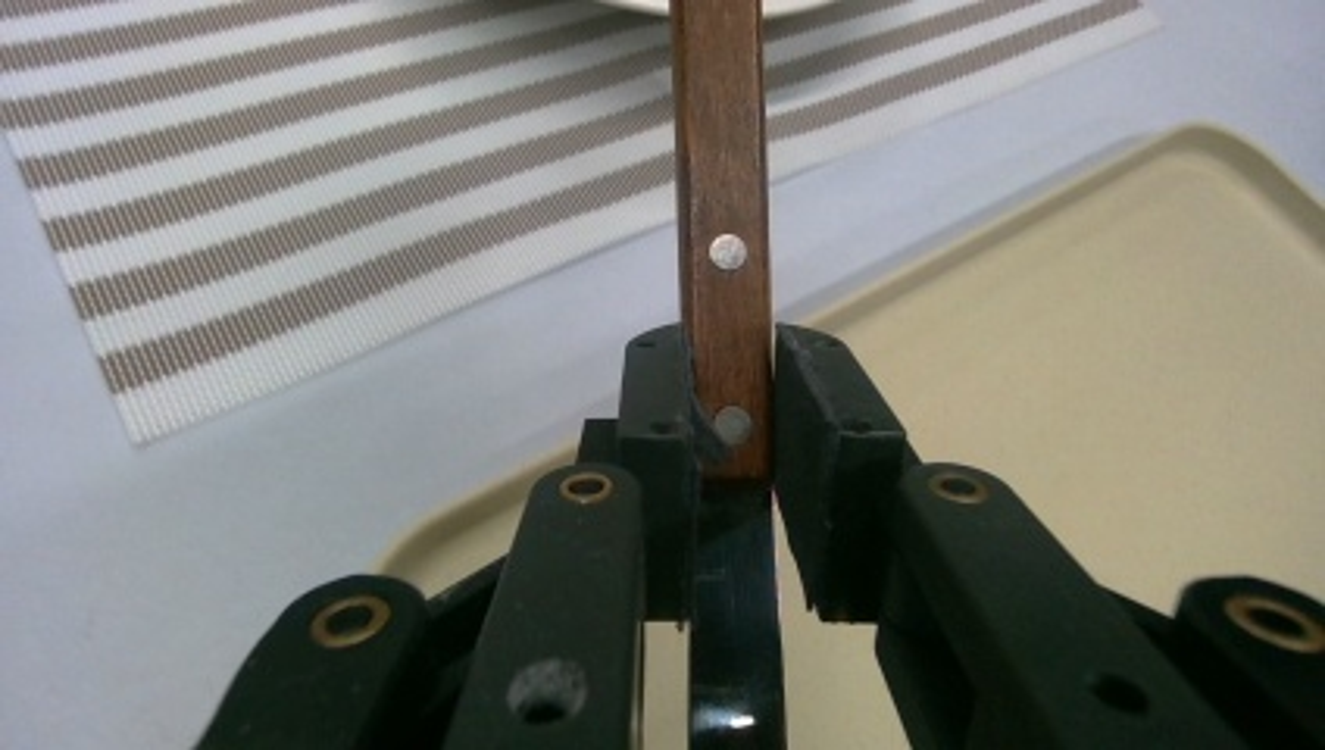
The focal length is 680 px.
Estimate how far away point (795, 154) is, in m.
0.243
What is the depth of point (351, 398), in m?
0.174
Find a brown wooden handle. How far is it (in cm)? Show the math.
Location: (710, 176)
Edge pixels: (678, 241), (766, 239)
Size in the image = sqrt((766 - 678)^2 + (241 - 239)^2) = 88 px
Actual size ≈ 1.3 cm
Distance from the camera = focal length * actual size / size in the image = 680 * 1.3 / 88 = 10.0 cm
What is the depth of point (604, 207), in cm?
21.6
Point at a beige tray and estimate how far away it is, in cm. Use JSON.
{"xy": [1092, 348], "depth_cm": 22.8}
